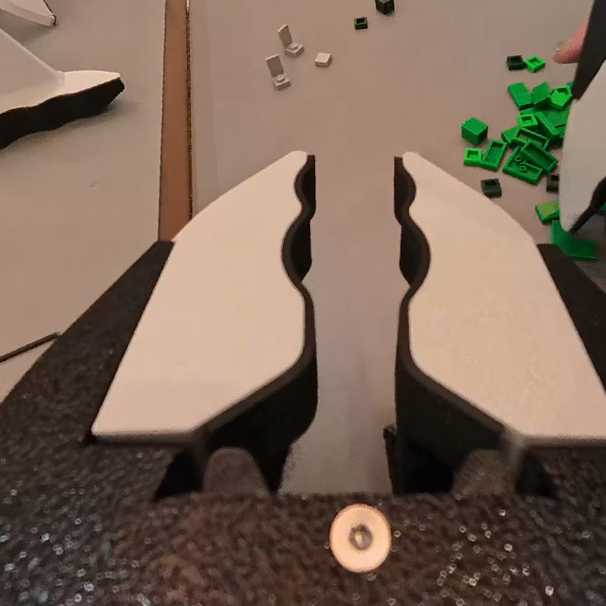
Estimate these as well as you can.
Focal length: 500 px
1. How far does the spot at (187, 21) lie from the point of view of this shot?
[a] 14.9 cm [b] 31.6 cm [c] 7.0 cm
[b]
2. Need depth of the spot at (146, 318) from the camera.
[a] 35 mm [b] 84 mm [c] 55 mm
[b]
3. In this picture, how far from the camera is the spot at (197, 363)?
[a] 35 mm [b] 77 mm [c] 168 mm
[b]
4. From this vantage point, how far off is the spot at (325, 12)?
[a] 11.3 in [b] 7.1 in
[a]
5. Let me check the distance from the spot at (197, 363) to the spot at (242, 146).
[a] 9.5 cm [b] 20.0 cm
[b]
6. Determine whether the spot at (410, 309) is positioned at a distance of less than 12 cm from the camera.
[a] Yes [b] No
[a]
